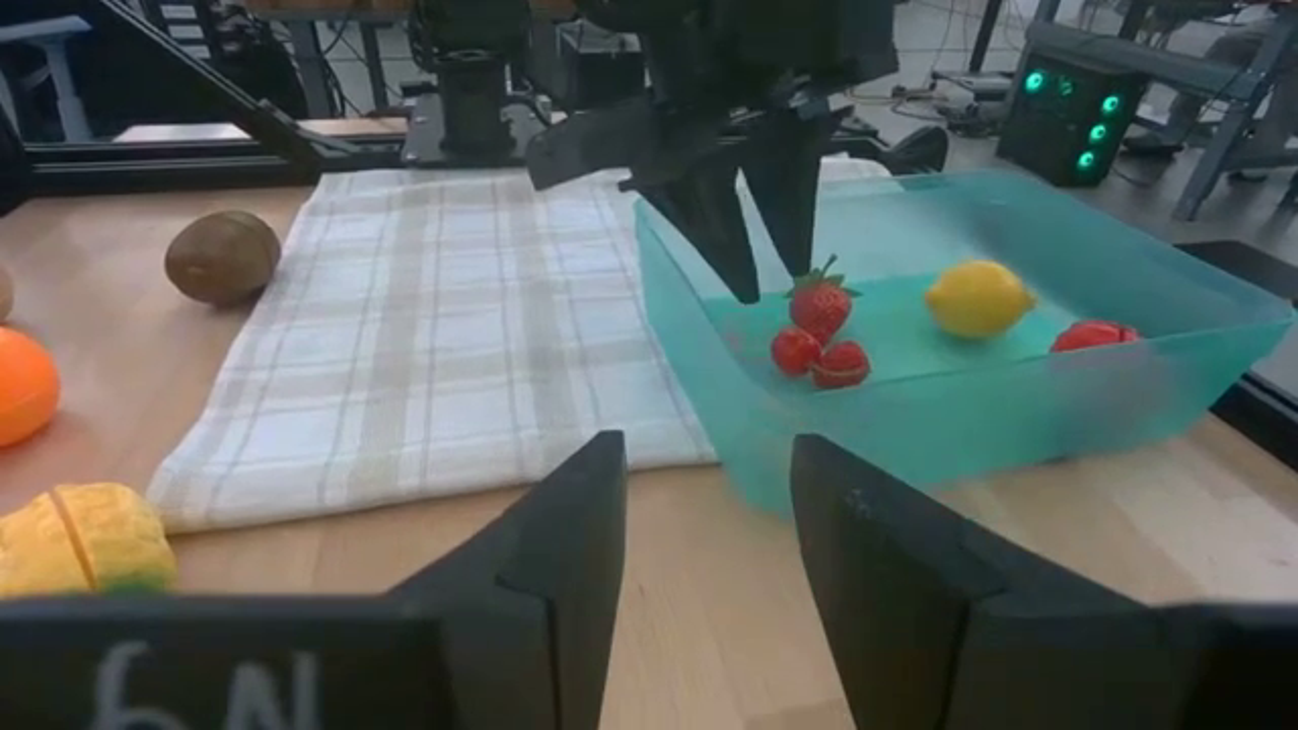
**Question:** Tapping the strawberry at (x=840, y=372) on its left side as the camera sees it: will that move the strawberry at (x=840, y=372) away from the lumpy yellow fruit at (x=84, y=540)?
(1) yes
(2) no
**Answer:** 1

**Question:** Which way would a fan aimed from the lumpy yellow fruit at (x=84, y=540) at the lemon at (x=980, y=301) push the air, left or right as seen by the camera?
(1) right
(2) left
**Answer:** 1

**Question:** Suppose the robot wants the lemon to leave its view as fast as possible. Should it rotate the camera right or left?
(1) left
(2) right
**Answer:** 1

